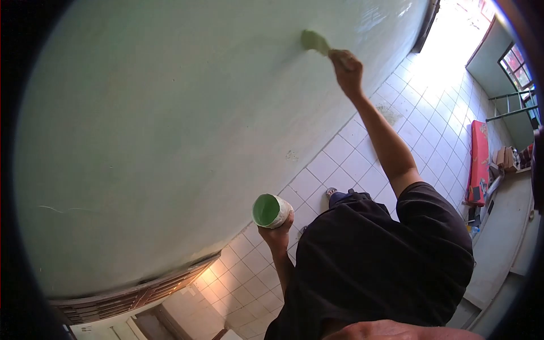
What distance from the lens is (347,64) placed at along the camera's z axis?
1.127 ft

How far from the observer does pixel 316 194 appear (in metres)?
1.465

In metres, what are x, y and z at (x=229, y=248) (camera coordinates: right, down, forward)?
(-0.503, 0.793, 1.596)

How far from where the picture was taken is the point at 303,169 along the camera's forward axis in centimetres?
154.6

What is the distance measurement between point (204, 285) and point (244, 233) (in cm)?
97.7

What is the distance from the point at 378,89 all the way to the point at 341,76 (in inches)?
57.14

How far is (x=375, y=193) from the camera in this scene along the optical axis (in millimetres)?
1388

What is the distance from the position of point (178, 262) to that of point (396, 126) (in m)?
2.088

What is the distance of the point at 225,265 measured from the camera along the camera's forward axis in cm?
158.2

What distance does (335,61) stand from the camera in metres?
0.357

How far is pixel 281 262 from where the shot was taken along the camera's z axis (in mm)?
453

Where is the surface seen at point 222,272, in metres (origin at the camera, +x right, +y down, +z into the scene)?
(-0.614, 1.098, 1.574)

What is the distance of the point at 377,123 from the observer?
36.6cm

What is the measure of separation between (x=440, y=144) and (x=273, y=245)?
1.848 metres

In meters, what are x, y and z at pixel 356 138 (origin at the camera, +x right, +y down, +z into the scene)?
(0.693, -0.283, 1.431)

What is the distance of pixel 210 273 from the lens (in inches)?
63.71

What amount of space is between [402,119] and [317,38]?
146.4 cm

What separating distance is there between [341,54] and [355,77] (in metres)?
0.068
